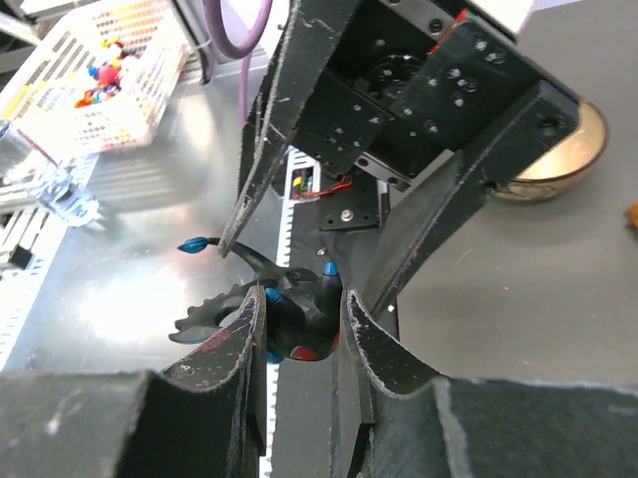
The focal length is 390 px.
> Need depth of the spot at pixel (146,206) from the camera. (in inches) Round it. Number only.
22
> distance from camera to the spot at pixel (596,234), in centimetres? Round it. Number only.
37
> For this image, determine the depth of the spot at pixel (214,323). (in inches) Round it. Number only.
6
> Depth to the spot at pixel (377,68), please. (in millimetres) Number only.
170
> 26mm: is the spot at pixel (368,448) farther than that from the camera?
yes
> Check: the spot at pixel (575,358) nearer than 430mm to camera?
yes
